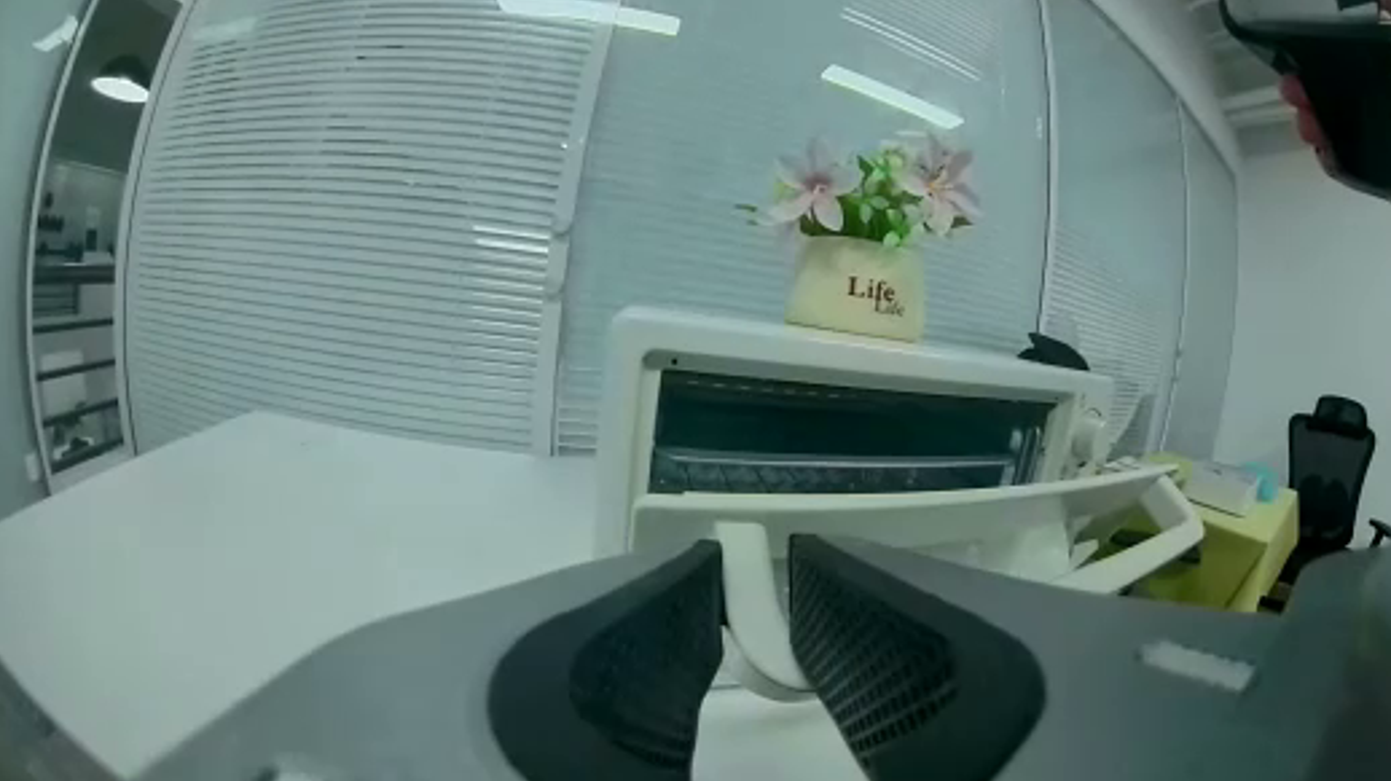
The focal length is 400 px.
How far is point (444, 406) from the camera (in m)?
0.57
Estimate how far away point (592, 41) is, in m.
0.56
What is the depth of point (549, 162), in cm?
57.7
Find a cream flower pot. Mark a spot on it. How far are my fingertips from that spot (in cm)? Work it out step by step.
Where the fingertips would meet: at (771, 532), depth ≈ 11.0 cm
Cream flower pot: at (852, 285), depth ≈ 31.4 cm
Ahead = object depth − fingertip depth = 31.4 − 11.0 = 20.4 cm
Right of the fingertips ≈ 7.9 cm
Down from the fingertips ≈ -10.2 cm
Total distance = √(ahead² + right² + down²) = √(20.4² + 7.9² + (-10.2)²) = 24.1 cm
